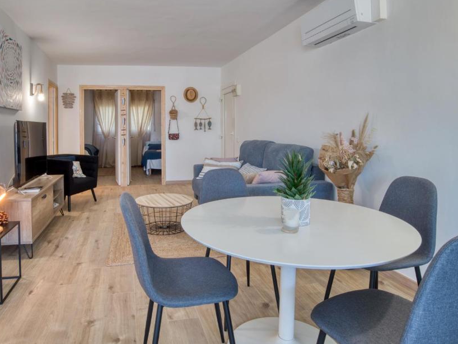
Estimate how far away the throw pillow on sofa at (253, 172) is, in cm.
432.4
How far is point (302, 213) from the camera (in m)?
1.557
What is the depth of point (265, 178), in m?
3.457
